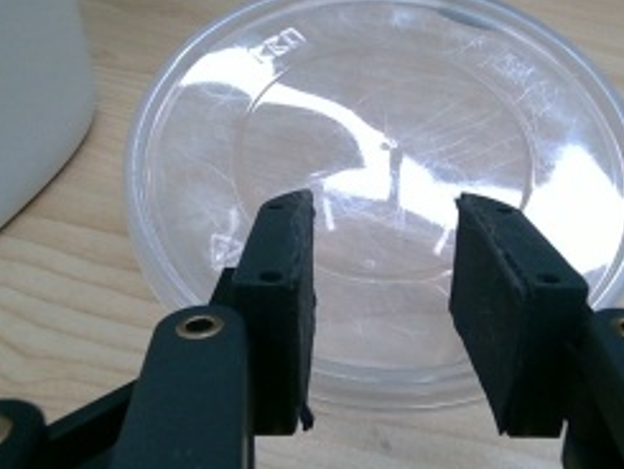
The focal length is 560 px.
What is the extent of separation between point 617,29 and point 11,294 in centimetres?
36.9

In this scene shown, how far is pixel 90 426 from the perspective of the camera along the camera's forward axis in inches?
2.59

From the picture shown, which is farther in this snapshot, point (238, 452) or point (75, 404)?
point (75, 404)

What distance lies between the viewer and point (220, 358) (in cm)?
6.6

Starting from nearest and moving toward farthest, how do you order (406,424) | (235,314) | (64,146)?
(235,314) < (406,424) < (64,146)

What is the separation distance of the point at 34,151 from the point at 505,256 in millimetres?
186

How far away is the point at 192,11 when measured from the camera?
33.3 cm

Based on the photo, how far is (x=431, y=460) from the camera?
0.152 meters

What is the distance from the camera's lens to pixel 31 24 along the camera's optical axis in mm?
193

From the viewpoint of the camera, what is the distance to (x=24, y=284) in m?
0.190

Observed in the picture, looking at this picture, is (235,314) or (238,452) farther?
(235,314)

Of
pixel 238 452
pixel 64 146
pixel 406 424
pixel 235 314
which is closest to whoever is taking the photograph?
pixel 238 452

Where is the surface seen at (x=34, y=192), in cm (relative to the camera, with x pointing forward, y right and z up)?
(21.5, -10.5, 1.6)

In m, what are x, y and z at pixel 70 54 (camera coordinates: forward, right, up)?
(0.218, -0.094, 0.070)

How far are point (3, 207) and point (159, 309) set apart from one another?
0.071 meters

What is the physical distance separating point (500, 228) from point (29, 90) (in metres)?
0.178

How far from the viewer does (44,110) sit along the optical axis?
0.685 feet

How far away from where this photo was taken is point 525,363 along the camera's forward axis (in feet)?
0.245

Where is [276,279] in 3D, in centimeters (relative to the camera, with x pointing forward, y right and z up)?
(7.8, -0.5, -0.6)

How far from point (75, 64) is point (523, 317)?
0.688ft

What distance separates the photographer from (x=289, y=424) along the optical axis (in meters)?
0.081
